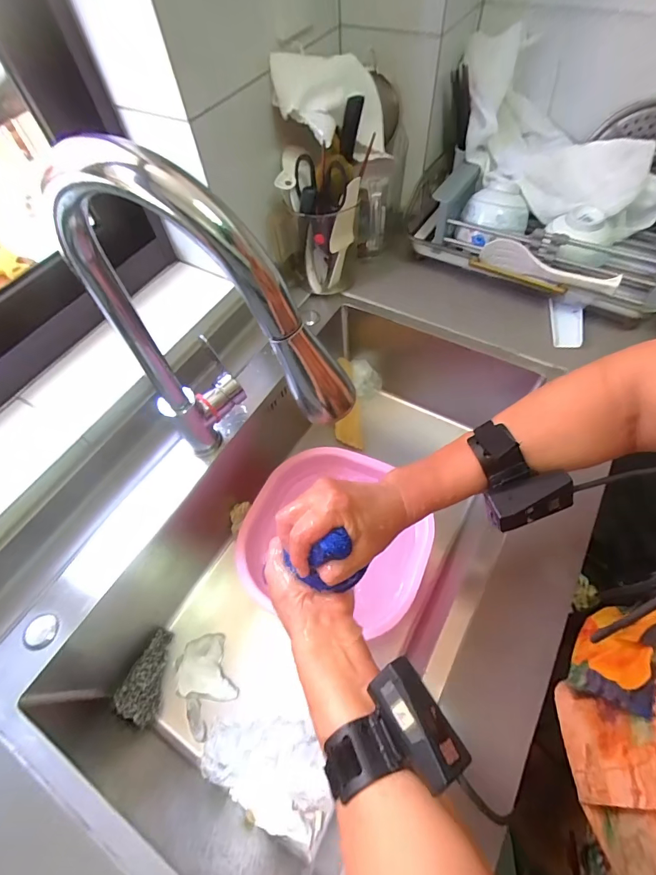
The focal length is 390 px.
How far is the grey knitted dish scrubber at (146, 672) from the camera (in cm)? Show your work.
Edge pixels: (171, 632), (126, 721)
Physical size ≈ 14.5 cm
Apparent size = √((171 − 126)² + (721 − 632)²) = 100 px
Depth = focal length × physical size ÷ apparent size = 390 × 14.5 ÷ 100 = 56.5 cm
